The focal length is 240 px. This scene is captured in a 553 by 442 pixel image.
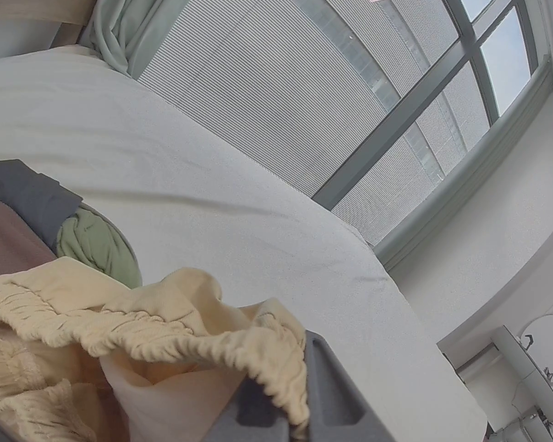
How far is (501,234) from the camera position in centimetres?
144.7

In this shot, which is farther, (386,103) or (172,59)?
(386,103)

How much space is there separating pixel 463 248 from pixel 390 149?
1127 mm

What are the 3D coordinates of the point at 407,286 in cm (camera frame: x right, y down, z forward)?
(114.7, 58.5, 188.5)

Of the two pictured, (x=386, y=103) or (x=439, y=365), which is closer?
(x=439, y=365)

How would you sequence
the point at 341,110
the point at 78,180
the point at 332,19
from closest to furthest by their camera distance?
1. the point at 78,180
2. the point at 332,19
3. the point at 341,110

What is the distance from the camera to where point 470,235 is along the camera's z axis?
1.64 metres

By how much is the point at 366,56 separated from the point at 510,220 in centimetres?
172.5

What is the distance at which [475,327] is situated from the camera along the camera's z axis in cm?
164.3

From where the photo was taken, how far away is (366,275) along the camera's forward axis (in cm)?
100.4

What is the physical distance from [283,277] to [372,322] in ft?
1.19

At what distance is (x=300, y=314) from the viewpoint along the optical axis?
481 mm

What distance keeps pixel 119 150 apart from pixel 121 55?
63.7 cm

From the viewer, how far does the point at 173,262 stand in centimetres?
35.9

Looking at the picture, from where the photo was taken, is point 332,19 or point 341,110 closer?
point 332,19

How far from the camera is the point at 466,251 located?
64.04 inches

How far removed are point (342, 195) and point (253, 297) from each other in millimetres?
1220

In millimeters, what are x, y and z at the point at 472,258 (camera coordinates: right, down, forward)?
(1597, 322, 1576)

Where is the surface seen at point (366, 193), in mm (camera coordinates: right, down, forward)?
(634, -188, 1596)

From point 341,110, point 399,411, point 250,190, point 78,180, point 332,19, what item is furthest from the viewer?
point 341,110

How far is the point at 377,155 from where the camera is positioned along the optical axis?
1.39 m

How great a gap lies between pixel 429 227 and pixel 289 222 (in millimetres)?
1557

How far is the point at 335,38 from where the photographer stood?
1.00 m
